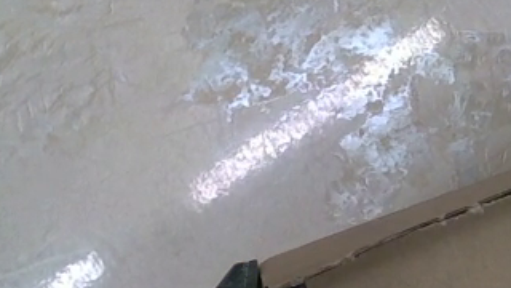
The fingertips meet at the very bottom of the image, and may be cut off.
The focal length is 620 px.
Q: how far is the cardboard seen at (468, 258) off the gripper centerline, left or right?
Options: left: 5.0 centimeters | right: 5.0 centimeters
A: right: 5.0 centimeters
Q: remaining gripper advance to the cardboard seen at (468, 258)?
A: 0.7 centimeters
